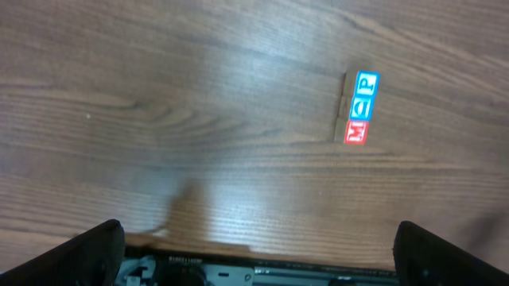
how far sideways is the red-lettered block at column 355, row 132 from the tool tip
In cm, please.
Close to 13.0 centimetres right.
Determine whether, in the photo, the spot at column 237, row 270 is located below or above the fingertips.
In the photo, the spot at column 237, row 270 is below the fingertips.
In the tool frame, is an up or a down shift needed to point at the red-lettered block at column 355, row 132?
The gripper should go down.
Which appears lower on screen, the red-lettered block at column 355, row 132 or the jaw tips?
In the 2D image, the jaw tips appear lower than the red-lettered block at column 355, row 132.
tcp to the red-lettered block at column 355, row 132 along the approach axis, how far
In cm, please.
I'd say 23.6 centimetres.
